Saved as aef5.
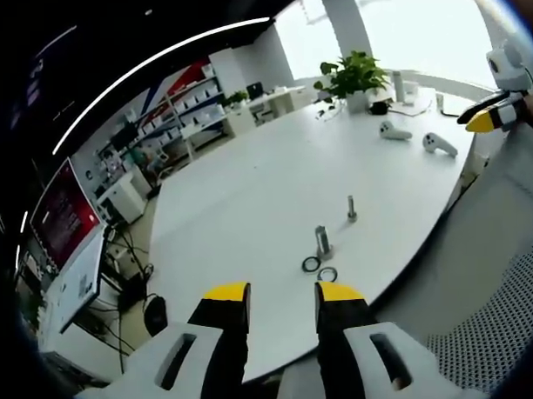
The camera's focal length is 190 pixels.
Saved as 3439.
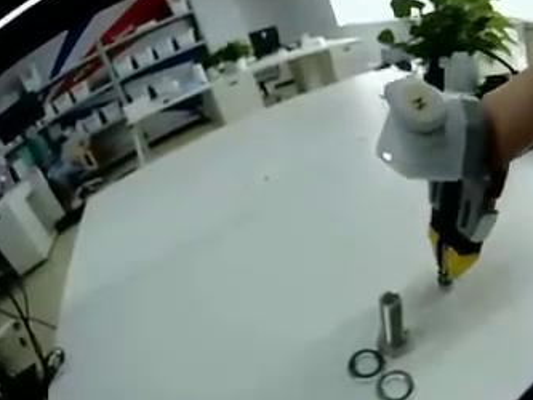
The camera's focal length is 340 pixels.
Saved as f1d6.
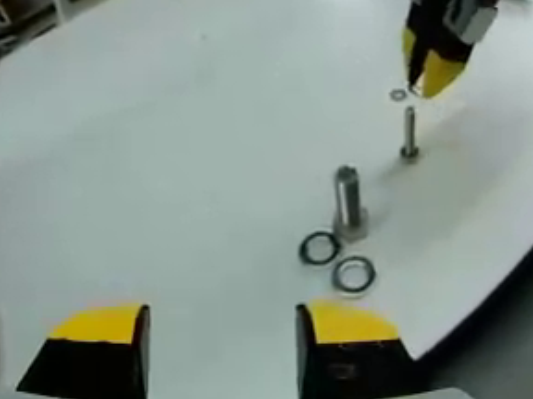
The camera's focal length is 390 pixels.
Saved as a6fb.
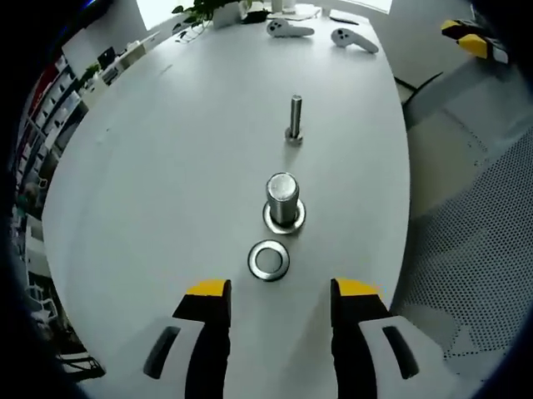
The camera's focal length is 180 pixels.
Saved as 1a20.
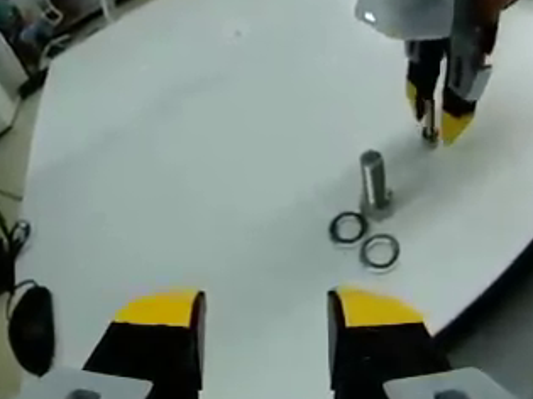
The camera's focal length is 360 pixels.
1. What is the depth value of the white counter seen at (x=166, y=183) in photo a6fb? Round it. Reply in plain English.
18cm or so.
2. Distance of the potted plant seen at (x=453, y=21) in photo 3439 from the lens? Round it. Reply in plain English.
The depth is 74cm.
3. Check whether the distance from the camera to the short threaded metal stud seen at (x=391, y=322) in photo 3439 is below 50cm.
Yes.
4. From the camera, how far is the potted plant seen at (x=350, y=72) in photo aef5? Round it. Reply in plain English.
Close to 70cm.
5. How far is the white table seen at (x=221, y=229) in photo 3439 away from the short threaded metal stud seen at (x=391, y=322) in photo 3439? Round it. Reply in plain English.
I get 38cm.
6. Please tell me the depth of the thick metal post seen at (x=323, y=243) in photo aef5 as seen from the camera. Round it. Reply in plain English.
Maybe 29cm.
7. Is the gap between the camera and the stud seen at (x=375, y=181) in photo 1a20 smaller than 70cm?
Yes.
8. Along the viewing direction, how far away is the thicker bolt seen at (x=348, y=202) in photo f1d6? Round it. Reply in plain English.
Roughly 31cm.
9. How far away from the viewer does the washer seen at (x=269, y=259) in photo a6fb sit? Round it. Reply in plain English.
It's roughly 15cm from the lens.
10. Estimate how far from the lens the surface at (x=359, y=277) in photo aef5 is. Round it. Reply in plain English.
The camera is 25cm from the surface at (x=359, y=277) in photo aef5.
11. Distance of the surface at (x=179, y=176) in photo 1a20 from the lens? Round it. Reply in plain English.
Depth: 43cm.
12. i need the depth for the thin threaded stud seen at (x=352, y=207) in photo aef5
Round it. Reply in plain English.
33cm or so.
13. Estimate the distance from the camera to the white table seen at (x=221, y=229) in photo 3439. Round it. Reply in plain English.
Depth: 60cm.
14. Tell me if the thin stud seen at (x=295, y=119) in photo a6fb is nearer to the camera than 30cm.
Yes.
